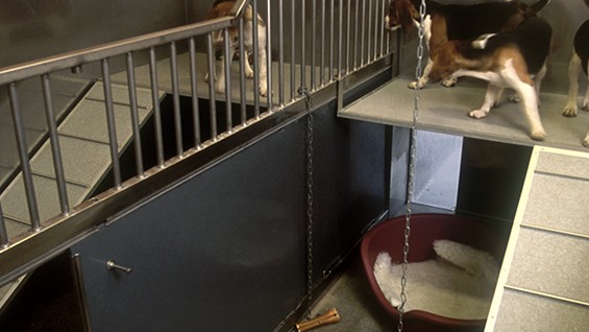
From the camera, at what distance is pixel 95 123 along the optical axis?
268 centimetres

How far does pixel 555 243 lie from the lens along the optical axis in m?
1.94

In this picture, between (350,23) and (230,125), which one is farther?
(350,23)

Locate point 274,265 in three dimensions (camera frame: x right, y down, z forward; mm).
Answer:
(-75, 389, 2375)

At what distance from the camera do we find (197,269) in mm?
1925

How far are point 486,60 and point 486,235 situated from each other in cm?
110

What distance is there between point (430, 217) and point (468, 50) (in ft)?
3.56

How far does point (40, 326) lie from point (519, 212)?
2091 millimetres

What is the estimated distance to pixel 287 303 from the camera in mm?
2556

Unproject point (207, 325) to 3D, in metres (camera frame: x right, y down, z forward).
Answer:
(-0.29, 0.53, 2.04)

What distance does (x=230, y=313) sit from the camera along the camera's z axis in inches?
85.2

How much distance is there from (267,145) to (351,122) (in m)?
0.70

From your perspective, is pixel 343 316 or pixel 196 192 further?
pixel 343 316

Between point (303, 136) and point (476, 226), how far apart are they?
3.87ft

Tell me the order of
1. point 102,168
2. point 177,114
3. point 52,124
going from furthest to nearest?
point 102,168, point 177,114, point 52,124

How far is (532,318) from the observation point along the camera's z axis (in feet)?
5.93

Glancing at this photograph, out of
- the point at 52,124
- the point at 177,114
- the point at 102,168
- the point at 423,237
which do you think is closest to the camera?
the point at 52,124

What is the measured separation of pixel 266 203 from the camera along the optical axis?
2.21m

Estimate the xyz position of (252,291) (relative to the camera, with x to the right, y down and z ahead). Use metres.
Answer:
(-0.15, 0.47, 2.27)

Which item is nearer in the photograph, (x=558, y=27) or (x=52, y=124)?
(x=52, y=124)

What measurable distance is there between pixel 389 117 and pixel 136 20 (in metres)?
1.56

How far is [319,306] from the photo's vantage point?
2840mm

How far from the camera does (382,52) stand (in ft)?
9.62
